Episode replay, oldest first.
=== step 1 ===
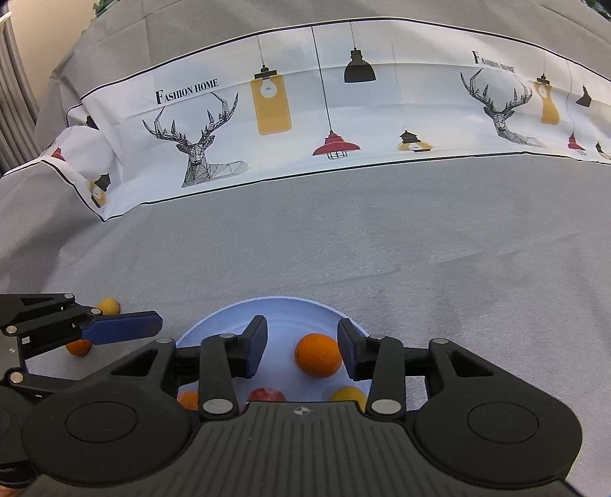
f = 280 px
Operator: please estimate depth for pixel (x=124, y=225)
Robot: approx. 41.0 centimetres
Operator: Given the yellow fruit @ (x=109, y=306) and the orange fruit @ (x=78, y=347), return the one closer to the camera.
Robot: the orange fruit
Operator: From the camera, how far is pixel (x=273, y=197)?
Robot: approx. 39.4 centimetres
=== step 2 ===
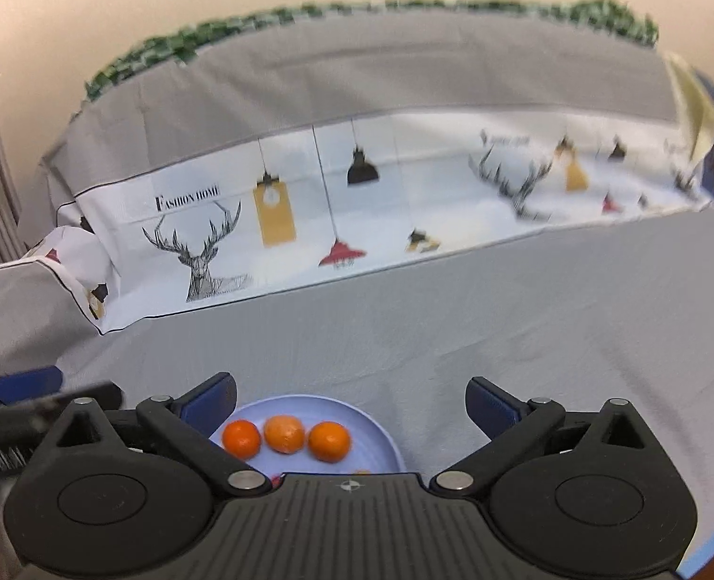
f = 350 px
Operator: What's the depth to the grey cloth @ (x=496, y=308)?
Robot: approx. 42.1 centimetres
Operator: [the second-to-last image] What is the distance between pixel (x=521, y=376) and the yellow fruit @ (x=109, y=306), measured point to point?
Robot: approx. 43.5 centimetres
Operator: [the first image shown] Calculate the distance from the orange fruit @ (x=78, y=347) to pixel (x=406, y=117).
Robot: approx. 61.4 centimetres
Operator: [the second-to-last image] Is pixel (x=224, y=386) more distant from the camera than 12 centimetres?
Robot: nope
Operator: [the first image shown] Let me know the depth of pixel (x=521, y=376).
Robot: approx. 17.5 centimetres
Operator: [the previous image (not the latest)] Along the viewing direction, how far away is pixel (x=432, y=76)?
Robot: approx. 40.8 centimetres
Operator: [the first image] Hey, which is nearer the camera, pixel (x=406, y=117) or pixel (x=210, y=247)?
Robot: pixel (x=210, y=247)
